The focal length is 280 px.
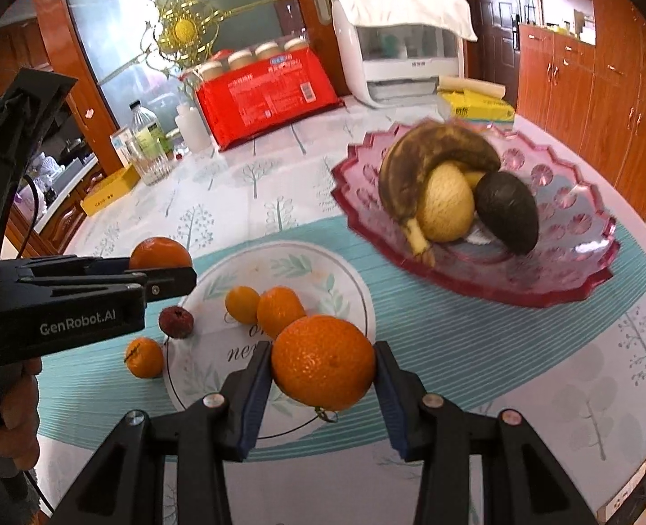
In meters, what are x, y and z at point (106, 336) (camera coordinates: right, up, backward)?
(-0.081, -0.027, -0.077)

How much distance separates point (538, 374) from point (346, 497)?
164mm

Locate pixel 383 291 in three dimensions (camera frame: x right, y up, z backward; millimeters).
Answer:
(52, -25, -229)

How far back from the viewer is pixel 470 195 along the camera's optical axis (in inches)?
7.82

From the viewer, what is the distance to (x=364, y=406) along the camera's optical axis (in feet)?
0.56

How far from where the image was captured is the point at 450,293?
21.3 centimetres

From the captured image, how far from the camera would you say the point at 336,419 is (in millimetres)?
167

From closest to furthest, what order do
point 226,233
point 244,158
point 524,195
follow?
point 524,195 → point 226,233 → point 244,158

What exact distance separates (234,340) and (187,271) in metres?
0.10

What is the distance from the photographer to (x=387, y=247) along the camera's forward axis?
169mm

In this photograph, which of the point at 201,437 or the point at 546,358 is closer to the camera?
the point at 201,437

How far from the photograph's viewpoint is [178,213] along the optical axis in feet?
1.30

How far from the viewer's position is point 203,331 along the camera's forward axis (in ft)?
0.78

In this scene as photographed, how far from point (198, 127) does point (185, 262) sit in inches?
21.74

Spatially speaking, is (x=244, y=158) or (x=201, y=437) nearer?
(x=201, y=437)

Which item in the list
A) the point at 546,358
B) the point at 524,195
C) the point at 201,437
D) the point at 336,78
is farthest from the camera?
the point at 336,78

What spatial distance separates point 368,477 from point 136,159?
67.7 centimetres

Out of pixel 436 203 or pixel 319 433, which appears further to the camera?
pixel 436 203

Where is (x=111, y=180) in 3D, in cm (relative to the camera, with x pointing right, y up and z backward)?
(-55.7, 22.6, -54.5)

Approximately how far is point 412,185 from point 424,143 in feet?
0.13

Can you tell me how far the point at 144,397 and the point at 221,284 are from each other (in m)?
0.14

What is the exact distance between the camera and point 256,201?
36.3 cm

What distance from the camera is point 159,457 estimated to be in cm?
5.8
